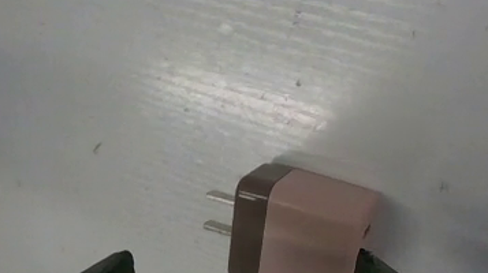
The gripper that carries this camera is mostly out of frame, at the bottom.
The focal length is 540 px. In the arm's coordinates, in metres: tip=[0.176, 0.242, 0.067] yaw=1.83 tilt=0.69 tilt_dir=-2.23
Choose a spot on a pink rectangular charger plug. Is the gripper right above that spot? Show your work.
Pink rectangular charger plug: pixel (300, 227)
Spot straight below the gripper: (288, 227)
Gap right in the image ≈ 0.003 m
Gap up in the image ≈ 0.001 m
Image right, in the arm's axes = (cos(yaw), sin(yaw)) = (cos(1.83), sin(1.83)) = (-0.256, 0.967)
Image up, in the arm's axes = (-sin(yaw), cos(yaw)) = (-0.967, -0.256)
Move = gap right * image right + gap up * image up = 0.003 * (-0.256, 0.967) + 0.001 * (-0.967, -0.256) = (-0.002, 0.003) m
Goal = tip + move = (0.176, 0.242) + (-0.002, 0.003) = (0.174, 0.245) m
Distance to move = sqrt((-0.002)^2 + 0.003^2) = 0.004 m
Lined up (within 0.02 m)? 0.004 < 0.02, so yes
